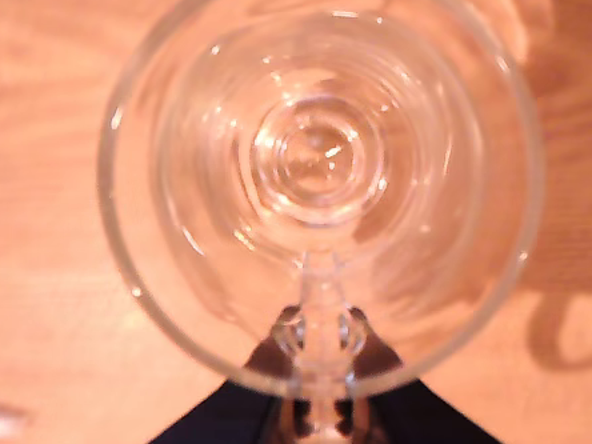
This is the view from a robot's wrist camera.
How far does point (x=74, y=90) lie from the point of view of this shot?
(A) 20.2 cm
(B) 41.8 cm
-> (A)
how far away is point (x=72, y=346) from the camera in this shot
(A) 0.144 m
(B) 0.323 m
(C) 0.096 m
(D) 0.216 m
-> (D)
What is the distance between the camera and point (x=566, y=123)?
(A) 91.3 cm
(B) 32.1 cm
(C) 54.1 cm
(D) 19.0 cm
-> (D)
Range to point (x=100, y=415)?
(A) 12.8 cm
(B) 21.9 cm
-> (B)
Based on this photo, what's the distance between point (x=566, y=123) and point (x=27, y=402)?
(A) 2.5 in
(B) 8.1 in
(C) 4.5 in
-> (B)
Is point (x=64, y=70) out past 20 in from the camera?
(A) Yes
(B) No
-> (B)
